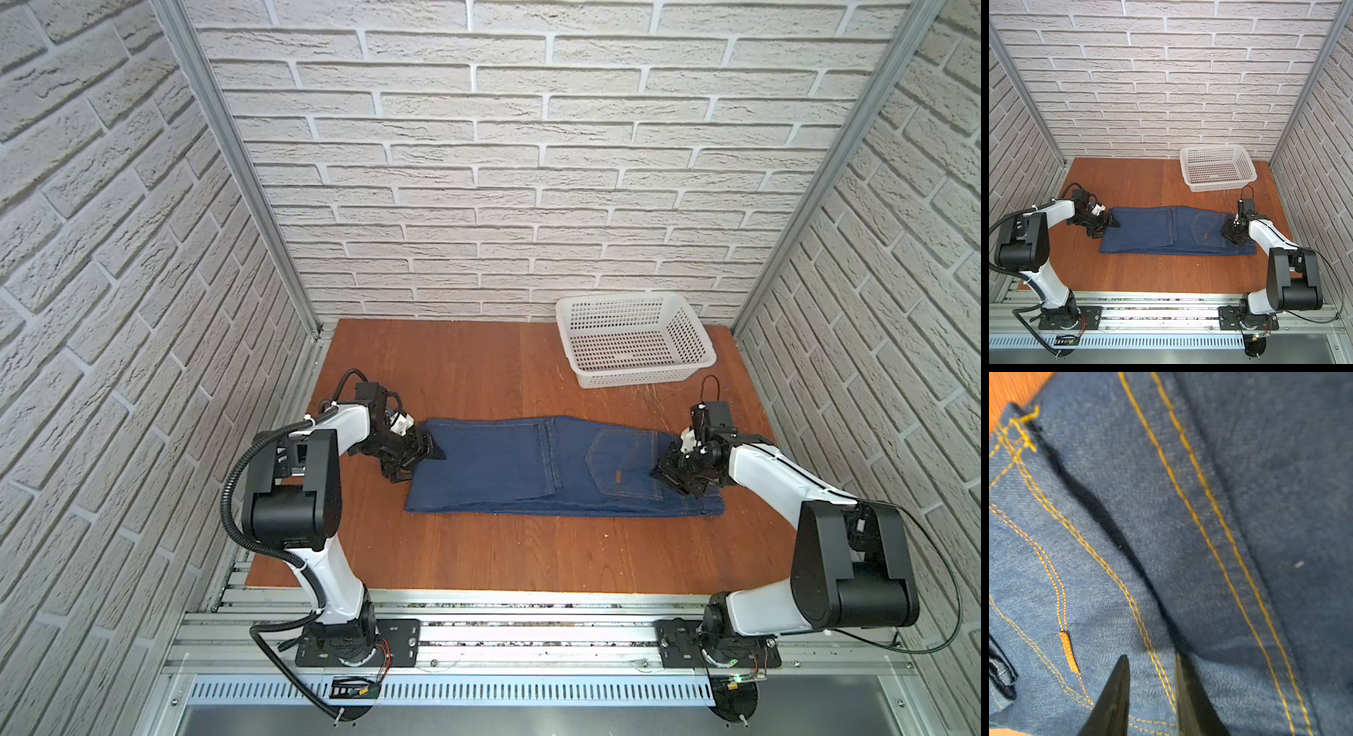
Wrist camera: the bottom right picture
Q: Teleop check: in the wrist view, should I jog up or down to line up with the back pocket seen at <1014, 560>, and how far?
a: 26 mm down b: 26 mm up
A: b: 26 mm up
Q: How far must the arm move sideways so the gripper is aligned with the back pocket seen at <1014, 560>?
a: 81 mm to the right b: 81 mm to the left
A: b: 81 mm to the left
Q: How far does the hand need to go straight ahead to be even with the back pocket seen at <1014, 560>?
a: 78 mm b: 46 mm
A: b: 46 mm
